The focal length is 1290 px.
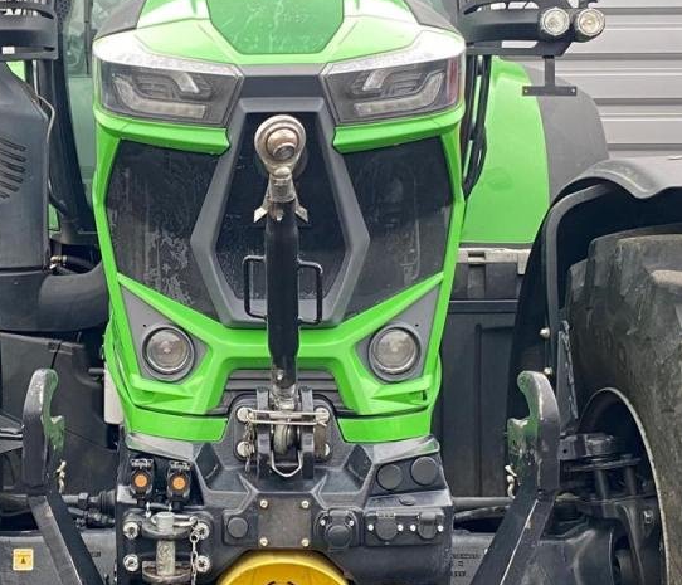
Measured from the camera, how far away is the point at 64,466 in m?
2.81

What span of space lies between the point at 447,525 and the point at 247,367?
1.50ft

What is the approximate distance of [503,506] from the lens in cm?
271

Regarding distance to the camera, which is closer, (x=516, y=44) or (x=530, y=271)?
(x=530, y=271)

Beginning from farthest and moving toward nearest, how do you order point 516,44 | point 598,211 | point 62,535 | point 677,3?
1. point 677,3
2. point 516,44
3. point 598,211
4. point 62,535

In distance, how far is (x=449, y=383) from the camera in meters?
3.21

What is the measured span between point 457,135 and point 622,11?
16.8 feet

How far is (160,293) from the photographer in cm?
242

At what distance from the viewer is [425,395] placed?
2.42 meters

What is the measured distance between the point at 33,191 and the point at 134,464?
0.96 metres

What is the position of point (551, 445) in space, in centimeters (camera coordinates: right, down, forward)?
(37, 27, 228)

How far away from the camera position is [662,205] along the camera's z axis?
106 inches

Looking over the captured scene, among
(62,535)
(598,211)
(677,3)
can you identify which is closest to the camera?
(62,535)

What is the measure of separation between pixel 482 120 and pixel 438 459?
3.73 ft

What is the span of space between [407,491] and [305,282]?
0.42m

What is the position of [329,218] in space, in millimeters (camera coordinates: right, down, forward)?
(-23, -138, 2397)

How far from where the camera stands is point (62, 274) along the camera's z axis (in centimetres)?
319

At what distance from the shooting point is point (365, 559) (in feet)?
7.35

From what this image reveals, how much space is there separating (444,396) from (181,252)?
1021 millimetres

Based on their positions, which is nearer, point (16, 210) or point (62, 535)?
point (62, 535)

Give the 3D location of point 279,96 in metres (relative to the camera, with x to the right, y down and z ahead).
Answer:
(-0.11, -0.34, 2.26)

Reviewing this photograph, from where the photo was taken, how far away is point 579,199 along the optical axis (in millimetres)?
2622

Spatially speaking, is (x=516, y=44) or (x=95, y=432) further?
(x=516, y=44)
